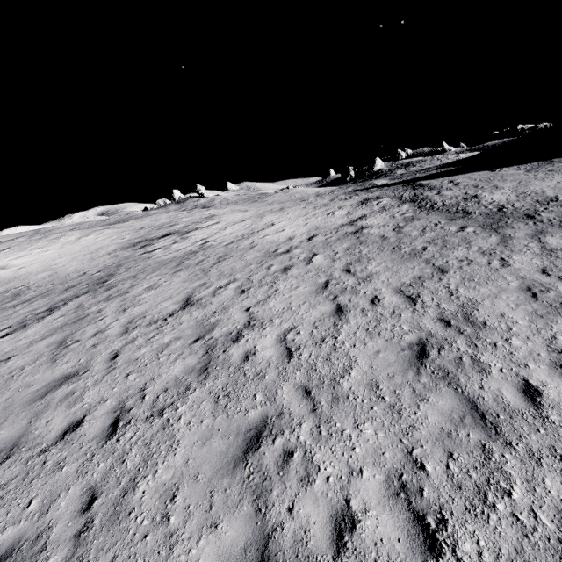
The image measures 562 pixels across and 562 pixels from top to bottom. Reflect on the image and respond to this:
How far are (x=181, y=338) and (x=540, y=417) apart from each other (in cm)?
830

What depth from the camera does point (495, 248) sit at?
10.4m

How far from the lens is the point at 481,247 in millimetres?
10742

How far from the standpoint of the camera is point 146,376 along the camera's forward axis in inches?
284

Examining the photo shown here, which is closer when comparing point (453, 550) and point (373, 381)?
point (453, 550)

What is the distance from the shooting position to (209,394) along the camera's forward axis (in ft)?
20.7

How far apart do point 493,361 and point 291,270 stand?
288 inches

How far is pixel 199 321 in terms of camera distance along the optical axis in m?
9.20

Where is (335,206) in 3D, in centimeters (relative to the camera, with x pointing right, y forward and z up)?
(421, 2192, 579)

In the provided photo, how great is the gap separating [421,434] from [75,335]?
1068 centimetres

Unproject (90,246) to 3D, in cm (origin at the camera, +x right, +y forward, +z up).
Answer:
(-1344, 1986, 245)

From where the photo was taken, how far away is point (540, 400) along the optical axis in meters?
4.96

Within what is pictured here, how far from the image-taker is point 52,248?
19844 mm

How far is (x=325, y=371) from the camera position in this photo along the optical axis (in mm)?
6387

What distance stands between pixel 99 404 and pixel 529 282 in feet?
39.3

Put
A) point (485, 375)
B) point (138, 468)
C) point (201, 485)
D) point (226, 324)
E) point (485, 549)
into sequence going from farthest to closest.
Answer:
1. point (226, 324)
2. point (485, 375)
3. point (138, 468)
4. point (201, 485)
5. point (485, 549)

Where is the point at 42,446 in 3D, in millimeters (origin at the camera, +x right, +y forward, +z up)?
(-4895, 5770, -3399)

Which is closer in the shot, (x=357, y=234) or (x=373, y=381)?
(x=373, y=381)

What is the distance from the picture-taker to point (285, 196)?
36750mm

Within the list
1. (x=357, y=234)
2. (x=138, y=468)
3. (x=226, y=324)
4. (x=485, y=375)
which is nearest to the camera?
(x=138, y=468)

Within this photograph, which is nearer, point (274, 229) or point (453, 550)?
point (453, 550)

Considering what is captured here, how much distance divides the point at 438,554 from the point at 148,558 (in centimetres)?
379

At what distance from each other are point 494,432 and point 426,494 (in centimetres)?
166
